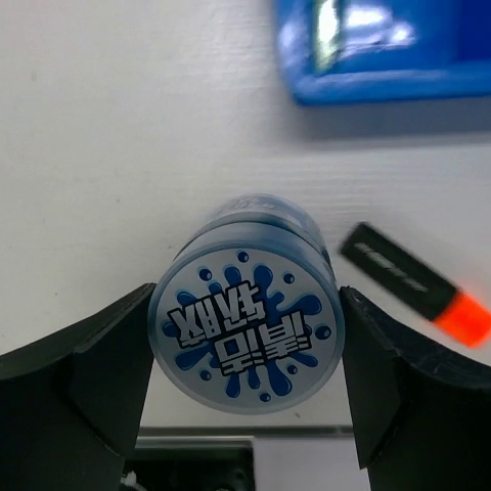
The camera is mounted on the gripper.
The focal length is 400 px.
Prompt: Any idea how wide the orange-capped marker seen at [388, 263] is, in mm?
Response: Around 25 mm, I'd say.

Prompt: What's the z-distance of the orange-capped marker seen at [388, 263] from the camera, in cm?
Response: About 23.4 cm from the camera.

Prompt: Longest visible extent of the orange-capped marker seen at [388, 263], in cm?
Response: It measures roughly 10.6 cm.

